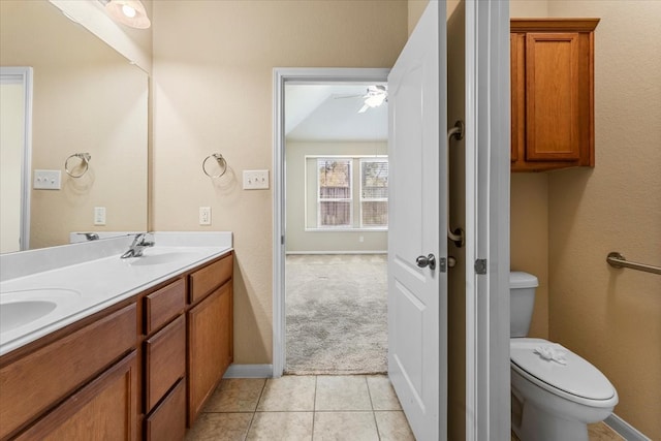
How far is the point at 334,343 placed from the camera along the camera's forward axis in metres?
2.43

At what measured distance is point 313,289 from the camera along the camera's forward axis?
4066mm

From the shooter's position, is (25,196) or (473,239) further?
(25,196)

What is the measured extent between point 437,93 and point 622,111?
1165 millimetres

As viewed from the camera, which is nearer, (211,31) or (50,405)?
(50,405)

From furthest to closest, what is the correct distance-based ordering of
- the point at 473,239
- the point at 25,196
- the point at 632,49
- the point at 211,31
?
the point at 211,31
the point at 632,49
the point at 25,196
the point at 473,239

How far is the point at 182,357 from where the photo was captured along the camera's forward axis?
1301 millimetres

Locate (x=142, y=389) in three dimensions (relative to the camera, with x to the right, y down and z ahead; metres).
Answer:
(-0.66, 0.59, 1.02)

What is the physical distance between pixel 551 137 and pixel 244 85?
74.3 inches

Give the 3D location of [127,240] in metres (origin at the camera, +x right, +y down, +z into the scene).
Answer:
(-1.23, 0.12, 1.77)

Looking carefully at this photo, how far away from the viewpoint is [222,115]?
198 centimetres

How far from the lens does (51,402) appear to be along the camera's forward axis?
0.68 m

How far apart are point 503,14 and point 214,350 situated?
1.99 meters

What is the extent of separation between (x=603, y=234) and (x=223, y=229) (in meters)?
2.25

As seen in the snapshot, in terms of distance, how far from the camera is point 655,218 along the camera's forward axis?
1375 millimetres

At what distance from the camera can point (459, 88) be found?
1.21 m

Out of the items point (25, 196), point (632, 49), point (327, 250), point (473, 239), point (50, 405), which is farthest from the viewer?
point (327, 250)

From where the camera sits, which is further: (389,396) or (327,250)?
(327,250)

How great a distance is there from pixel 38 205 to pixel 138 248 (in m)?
0.48

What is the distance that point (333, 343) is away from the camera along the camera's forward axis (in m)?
2.43

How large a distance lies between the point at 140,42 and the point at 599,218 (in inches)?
116

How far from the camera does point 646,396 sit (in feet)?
4.62

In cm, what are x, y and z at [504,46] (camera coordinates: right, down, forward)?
(57, -57, 96)
